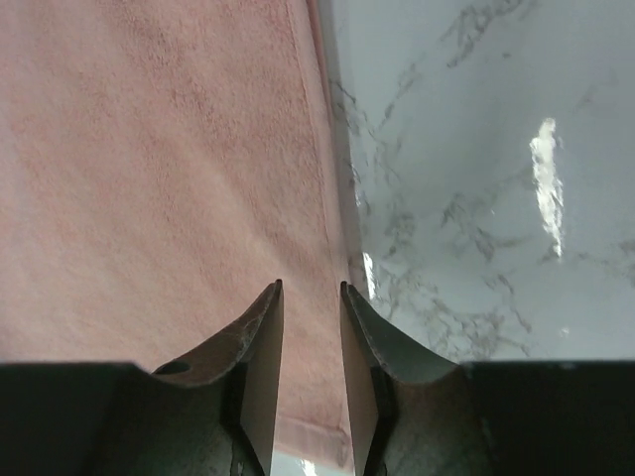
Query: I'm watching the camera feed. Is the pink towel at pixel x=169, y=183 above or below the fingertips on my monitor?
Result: above
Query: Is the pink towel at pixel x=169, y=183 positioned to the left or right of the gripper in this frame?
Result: left
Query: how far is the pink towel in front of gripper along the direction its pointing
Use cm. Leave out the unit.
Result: 7
